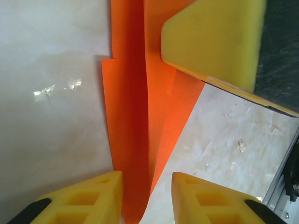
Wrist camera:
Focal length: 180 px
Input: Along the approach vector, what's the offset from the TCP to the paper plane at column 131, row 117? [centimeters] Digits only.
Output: 1.7
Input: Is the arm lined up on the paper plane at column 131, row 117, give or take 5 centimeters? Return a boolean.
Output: True
